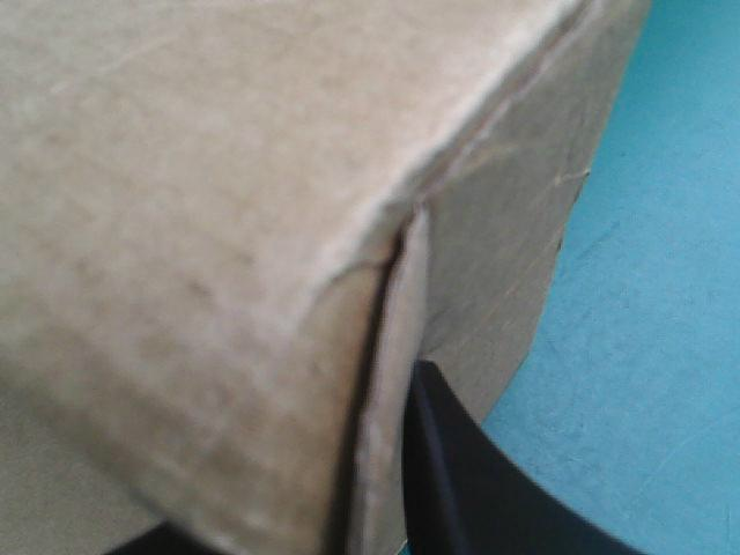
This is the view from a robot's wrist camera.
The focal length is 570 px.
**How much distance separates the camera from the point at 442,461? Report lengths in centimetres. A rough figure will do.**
8 cm.

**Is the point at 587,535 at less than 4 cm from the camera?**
No.

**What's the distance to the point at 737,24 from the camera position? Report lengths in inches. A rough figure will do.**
12 in.

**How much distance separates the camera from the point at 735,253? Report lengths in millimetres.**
251 mm.

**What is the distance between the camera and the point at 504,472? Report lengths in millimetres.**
78 mm.

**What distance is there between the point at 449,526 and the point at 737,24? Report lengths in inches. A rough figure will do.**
14 in.

